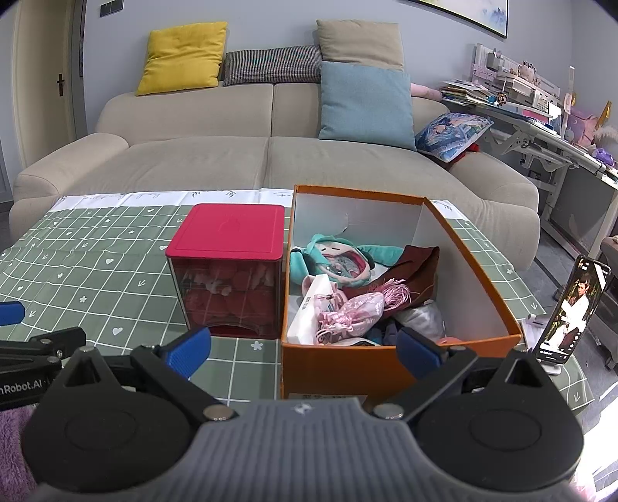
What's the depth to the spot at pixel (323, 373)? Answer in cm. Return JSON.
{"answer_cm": 20.3}
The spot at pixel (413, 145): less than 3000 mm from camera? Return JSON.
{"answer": true}
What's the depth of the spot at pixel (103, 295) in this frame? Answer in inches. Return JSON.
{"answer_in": 13.9}
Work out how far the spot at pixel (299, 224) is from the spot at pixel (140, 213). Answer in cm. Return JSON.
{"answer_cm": 37.3}
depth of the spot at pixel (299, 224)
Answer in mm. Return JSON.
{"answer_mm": 454}
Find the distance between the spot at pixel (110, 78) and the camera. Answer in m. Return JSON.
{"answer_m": 1.148}
